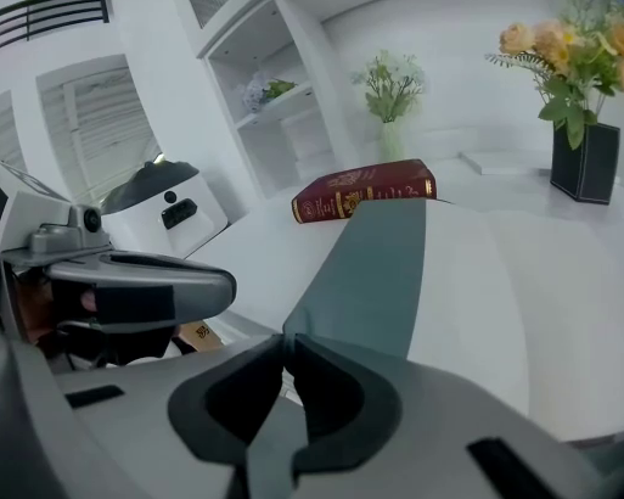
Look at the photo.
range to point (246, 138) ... 471 millimetres
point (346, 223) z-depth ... 279 millimetres
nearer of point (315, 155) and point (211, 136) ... point (315, 155)
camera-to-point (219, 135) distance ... 772 millimetres
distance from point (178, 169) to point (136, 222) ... 299 millimetres
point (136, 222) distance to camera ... 509 millimetres
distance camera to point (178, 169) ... 649 millimetres
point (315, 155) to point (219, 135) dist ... 551 millimetres
